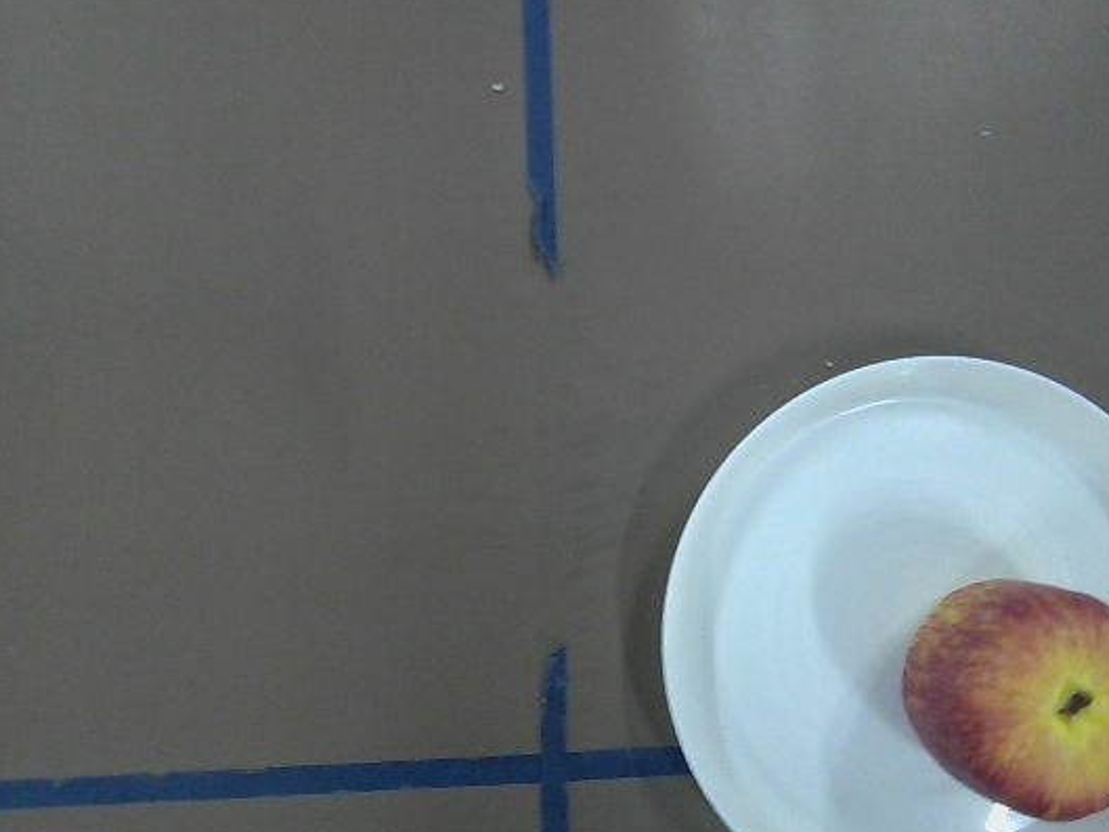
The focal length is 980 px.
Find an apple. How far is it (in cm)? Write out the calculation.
Location: (1032, 690)
Endpoints: (1007, 805), (1061, 590)
Size in pixels = √((1061 - 1007)² + (805 - 590)²) = 222 px
Physical size ≈ 6.8 cm
Distance from the camera = focal length · physical size / size in pixels = 980 · 6.8 / 222 = 30.0 cm
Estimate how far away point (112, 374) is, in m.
0.339
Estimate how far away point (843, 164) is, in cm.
35.6
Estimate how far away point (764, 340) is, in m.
0.350
